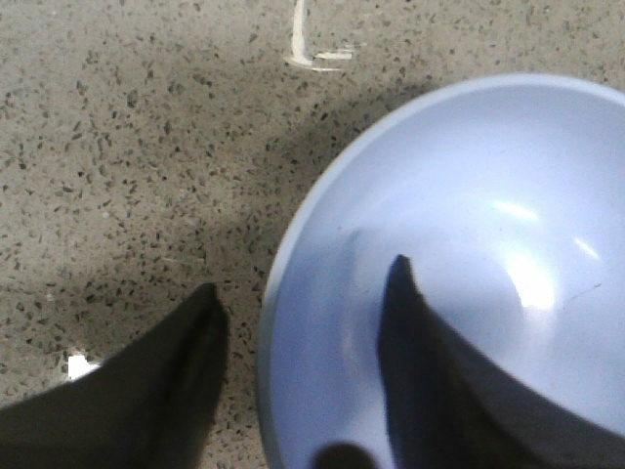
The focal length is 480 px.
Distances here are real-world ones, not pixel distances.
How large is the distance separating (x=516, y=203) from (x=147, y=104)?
122 mm

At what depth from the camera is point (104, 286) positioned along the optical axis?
15.0cm

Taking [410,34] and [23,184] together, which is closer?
[23,184]

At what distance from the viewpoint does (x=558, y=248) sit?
156 mm

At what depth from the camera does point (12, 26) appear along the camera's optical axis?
0.152 metres

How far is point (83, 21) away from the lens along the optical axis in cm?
15.5

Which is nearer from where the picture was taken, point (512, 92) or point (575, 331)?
point (512, 92)

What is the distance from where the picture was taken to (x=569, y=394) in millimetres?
157

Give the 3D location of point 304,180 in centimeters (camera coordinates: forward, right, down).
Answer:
(16.2, -0.3, -1.1)

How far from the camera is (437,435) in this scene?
0.286 ft

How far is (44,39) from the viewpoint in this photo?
15.3 cm

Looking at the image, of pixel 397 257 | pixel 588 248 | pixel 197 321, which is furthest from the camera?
pixel 588 248

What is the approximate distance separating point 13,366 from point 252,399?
0.072 metres

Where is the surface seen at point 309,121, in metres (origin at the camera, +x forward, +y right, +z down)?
(0.164, -0.001, -0.031)

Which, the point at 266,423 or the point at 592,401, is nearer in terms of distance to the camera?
the point at 266,423

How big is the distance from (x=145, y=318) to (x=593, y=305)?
14.3 cm

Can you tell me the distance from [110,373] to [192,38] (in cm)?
11.7

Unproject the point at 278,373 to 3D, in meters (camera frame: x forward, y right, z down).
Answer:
(0.110, -0.008, 0.037)

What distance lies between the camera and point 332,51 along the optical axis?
6.56 inches

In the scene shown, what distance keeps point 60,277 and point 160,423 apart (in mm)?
87

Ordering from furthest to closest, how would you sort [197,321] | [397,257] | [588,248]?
[588,248], [397,257], [197,321]

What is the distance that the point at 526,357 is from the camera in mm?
162

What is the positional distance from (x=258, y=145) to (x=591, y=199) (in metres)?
0.104
